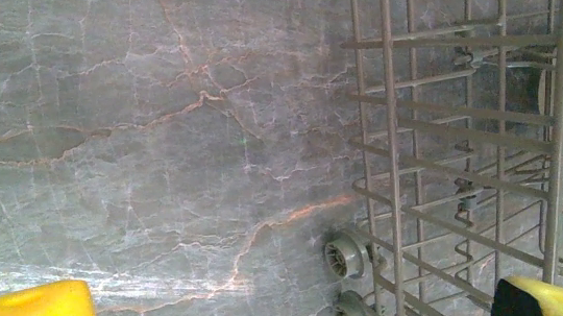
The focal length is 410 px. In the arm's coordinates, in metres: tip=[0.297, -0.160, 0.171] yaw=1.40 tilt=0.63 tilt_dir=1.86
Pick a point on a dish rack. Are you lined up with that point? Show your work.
Dish rack: pixel (521, 170)
Spot straight below the gripper: (137, 167)
Offset right in the picture ≈ 0.364 m
Offset up in the picture ≈ -0.050 m
Picture right, in the arm's axes = (cos(yaw), sin(yaw)) = (cos(1.40), sin(1.40)) = (0.170, 0.985)
Picture up, in the arm's axes = (-sin(yaw), cos(yaw)) = (-0.985, 0.170)
Move = offset right * picture right + offset up * picture up = 0.364 * (0.170, 0.985) + (-0.050) * (-0.985, 0.170) = (0.111, 0.350) m
Target = tip + move = (0.297, -0.160) + (0.111, 0.350) = (0.408, 0.190) m
Distance to move = sqrt(0.111^2 + 0.350^2) = 0.367 m
Lined up (within 0.02 m)? 0.367 >= 0.02, so no
